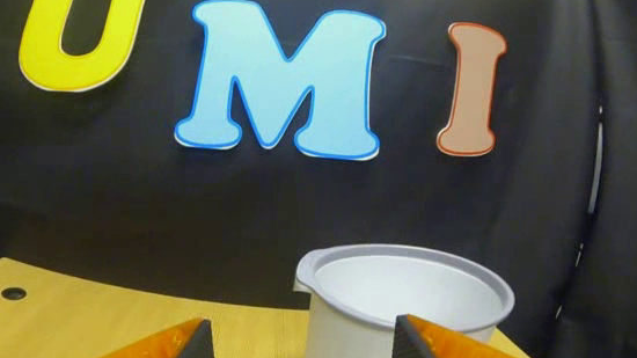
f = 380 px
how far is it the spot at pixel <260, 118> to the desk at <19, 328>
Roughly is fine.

58 cm

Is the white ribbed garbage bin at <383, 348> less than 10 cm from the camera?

no

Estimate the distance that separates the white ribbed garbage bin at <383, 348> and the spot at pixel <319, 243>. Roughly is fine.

41 cm

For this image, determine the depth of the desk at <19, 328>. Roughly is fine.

39 cm

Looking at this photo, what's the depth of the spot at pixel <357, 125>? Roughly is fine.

66 cm

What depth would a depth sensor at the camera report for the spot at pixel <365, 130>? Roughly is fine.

67 cm

